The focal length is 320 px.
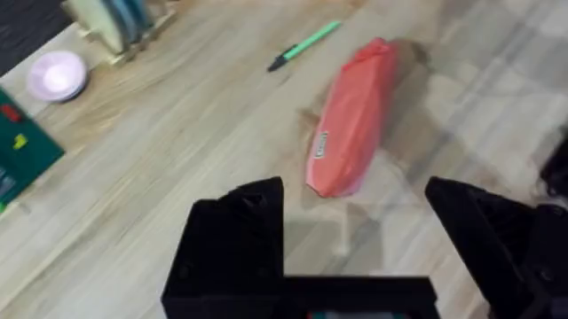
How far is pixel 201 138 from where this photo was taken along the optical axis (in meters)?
0.474

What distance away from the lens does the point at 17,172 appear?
447 mm

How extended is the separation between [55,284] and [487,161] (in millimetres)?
623

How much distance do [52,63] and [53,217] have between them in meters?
0.231

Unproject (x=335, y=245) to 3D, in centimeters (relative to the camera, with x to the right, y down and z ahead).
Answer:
(7.3, 11.4, 44.1)

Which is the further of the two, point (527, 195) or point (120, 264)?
point (527, 195)

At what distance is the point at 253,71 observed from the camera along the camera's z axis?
1.659ft

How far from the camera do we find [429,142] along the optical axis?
0.487 meters

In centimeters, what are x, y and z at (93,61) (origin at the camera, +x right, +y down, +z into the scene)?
(-29.1, -15.7, 50.0)

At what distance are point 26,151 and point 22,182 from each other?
0.146 ft

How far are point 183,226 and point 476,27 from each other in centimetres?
57.0

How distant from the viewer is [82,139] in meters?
0.467

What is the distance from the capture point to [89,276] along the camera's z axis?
0.420 metres

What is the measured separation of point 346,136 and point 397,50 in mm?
225

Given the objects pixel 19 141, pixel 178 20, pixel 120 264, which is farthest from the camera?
pixel 178 20

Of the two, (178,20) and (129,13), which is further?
(178,20)

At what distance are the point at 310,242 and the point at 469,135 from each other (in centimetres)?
29.5

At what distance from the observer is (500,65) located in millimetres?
527

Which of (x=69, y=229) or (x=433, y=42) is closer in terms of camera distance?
(x=69, y=229)

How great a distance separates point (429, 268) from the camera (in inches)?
17.28

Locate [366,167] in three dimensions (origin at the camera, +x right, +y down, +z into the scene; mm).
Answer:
(122, 7, 460)

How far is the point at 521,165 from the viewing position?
48.3 cm

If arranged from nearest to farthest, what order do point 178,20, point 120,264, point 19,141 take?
point 120,264 → point 19,141 → point 178,20
